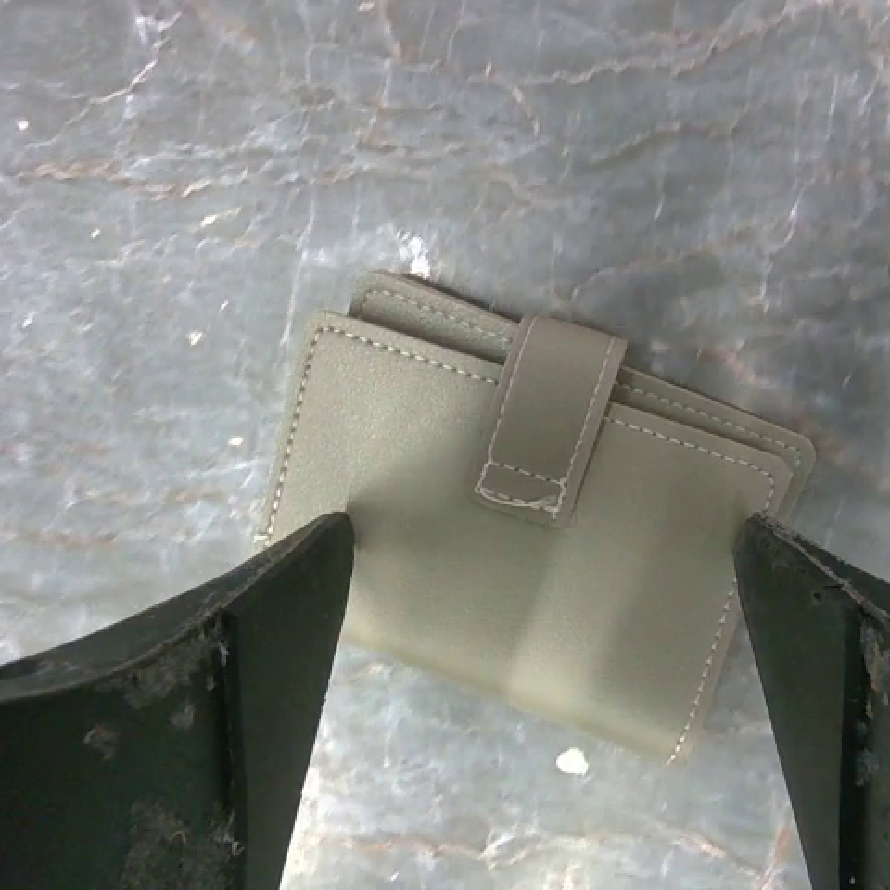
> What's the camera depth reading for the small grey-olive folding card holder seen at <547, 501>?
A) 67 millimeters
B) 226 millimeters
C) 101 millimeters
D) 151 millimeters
D
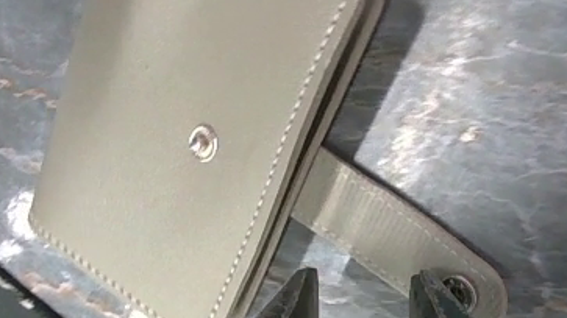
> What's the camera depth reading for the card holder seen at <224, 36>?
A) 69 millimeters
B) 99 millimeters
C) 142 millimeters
C
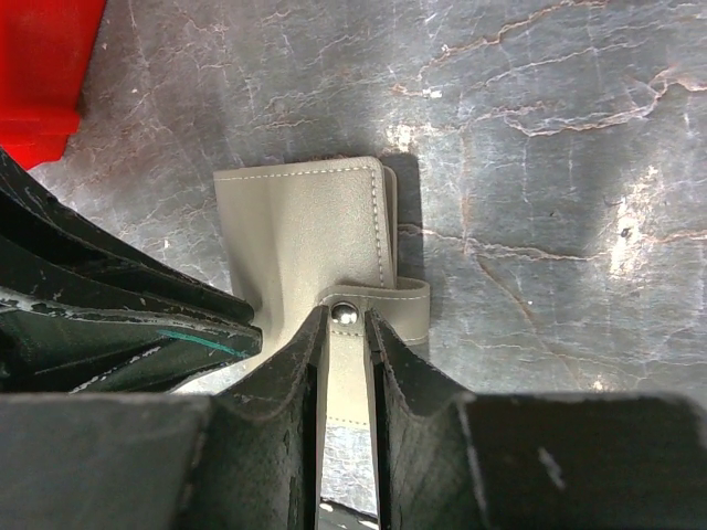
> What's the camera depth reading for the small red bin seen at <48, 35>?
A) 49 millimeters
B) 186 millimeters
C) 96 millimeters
B
